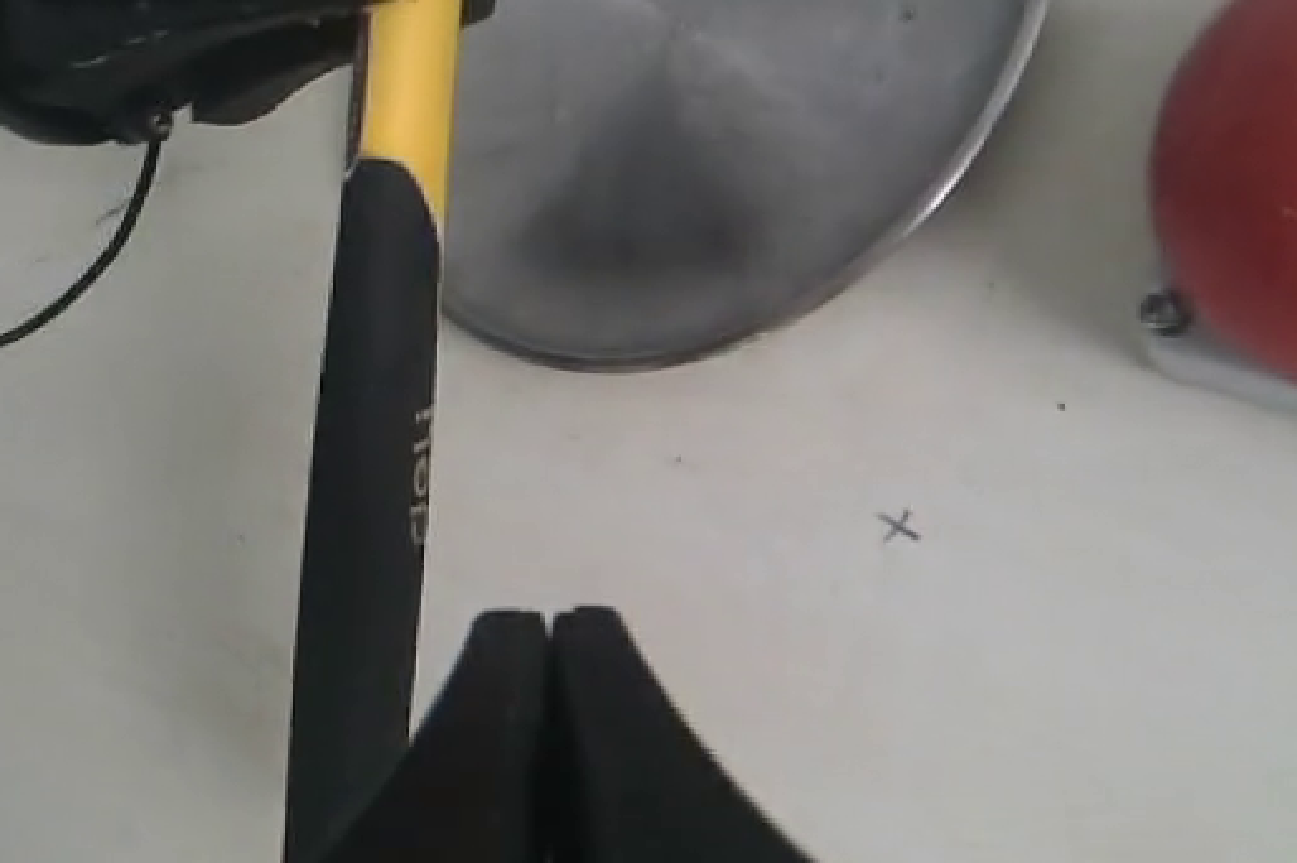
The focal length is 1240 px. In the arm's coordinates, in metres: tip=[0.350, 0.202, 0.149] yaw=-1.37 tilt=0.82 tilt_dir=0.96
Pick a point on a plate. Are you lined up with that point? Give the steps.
Plate: pixel (793, 26)
Spot straight below the gripper: (1014, 662)
Offset right in the image ~ -0.047 m
Offset up in the image ~ 0.155 m
Image right, in the arm's axes = (cos(yaw), sin(yaw)) = (cos(-1.37), sin(-1.37)) = (0.199, -0.980)
Image up, in the arm's axes = (-sin(yaw), cos(yaw)) = (0.980, 0.199)
Move = offset right * image right + offset up * image up = -0.047 * (0.199, -0.980) + 0.155 * (0.980, 0.199) = (0.143, 0.077) m
New position = tip + move = (0.350, 0.202) + (0.143, 0.077) = (0.493, 0.279) m
Length of the move = sqrt(0.143**2 + 0.077**2) = 0.162 m
Lined up (within 0.02 m)? 0.162 >= 0.02, so no
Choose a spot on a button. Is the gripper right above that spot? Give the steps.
Button: pixel (1260, 177)
Spot straight below the gripper: (1014, 662)
Offset right in the image ~ 0.054 m
Offset up in the image ~ 0.077 m
Image right, in the arm's axes = (cos(yaw), sin(yaw)) = (cos(-1.37), sin(-1.37)) = (0.199, -0.980)
Image up, in the arm's axes = (-sin(yaw), cos(yaw)) = (0.980, 0.199)
Move = offset right * image right + offset up * image up = 0.054 * (0.199, -0.980) + 0.077 * (0.980, 0.199) = (0.086, -0.038) m
New position = tip + move = (0.350, 0.202) + (0.086, -0.038) = (0.436, 0.164) m
Length of the move = sqrt(0.086**2 + (-0.038)**2) = 0.094 m
Lined up (within 0.02 m)? 0.094 >= 0.02, so no
